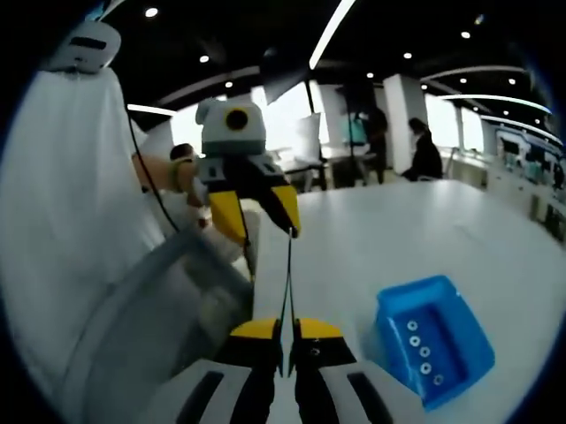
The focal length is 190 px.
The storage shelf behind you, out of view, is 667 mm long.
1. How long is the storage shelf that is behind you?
The storage shelf behind you is 667 mm long.
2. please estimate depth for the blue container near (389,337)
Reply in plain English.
Around 0.167 meters.
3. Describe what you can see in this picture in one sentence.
A gripper with yellow and black fingers is held over a pale work surface in a bright indoor space, with a small tray of rings, a second gripper device and some people in view.
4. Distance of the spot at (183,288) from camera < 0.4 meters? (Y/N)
Y
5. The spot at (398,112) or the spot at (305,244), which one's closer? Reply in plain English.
The spot at (305,244) is closer to the camera.
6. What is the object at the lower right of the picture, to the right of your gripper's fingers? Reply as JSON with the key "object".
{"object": "blue tray holding small pale rings"}
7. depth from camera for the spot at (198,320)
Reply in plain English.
About 0.217 meters.
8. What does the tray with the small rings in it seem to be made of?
It seems to be made of plastic.
